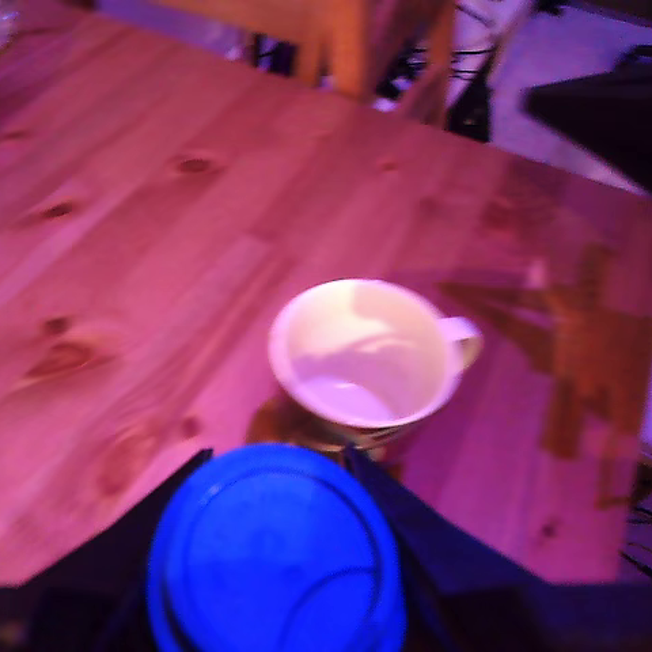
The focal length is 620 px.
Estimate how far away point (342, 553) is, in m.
0.08
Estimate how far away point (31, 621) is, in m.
0.06
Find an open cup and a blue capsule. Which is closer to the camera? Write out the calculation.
Open cup: pixel (372, 355), depth ≈ 32.3 cm
Blue capsule: pixel (275, 550), depth ≈ 8.0 cm
Compare the depths: 8.0 < 32.3
Closer to the camera: blue capsule
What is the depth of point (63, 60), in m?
0.57
